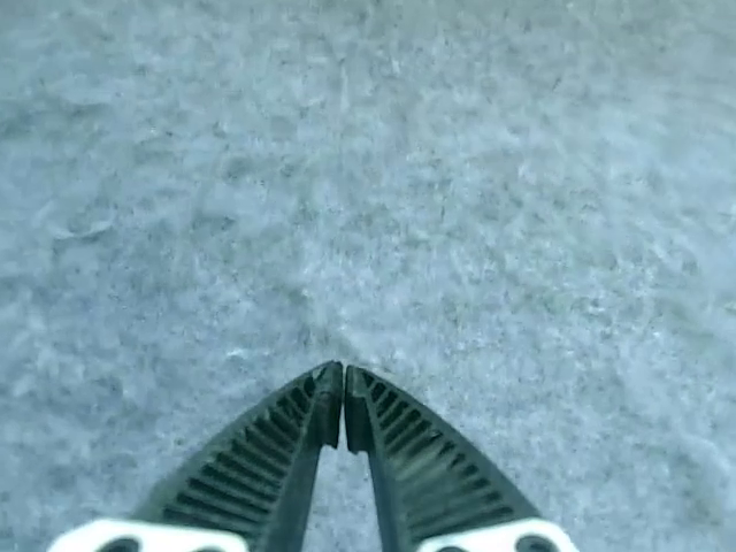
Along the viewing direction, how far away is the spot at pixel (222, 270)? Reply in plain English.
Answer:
The depth of the spot at pixel (222, 270) is 17.3 cm.
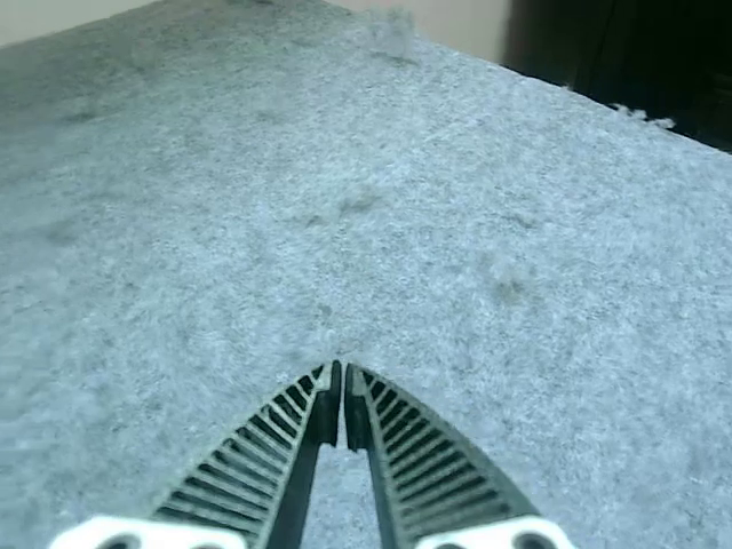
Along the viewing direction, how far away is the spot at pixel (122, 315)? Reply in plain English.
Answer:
The depth of the spot at pixel (122, 315) is 22.6 cm.
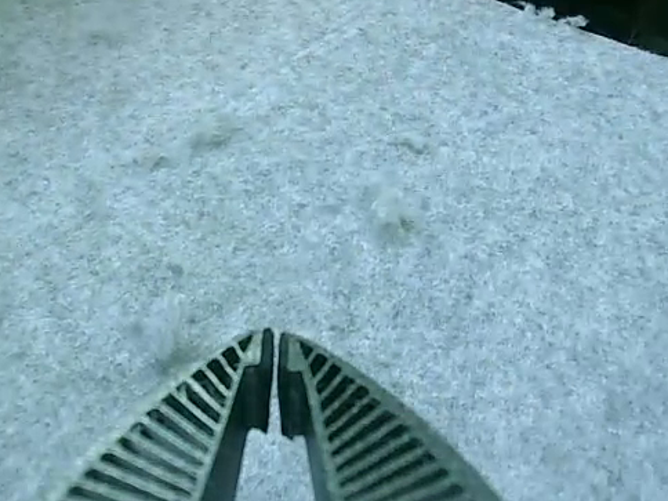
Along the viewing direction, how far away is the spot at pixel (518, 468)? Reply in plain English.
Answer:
The depth of the spot at pixel (518, 468) is 19.0 cm.
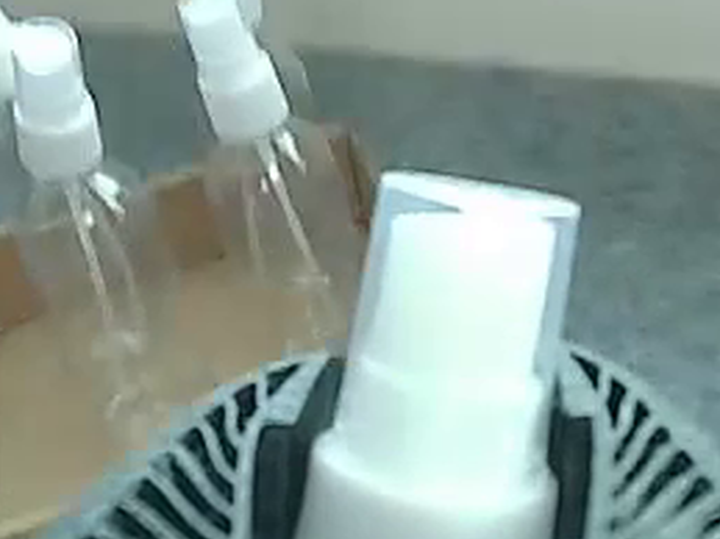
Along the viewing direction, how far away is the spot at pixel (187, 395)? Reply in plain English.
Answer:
The depth of the spot at pixel (187, 395) is 44.0 cm.
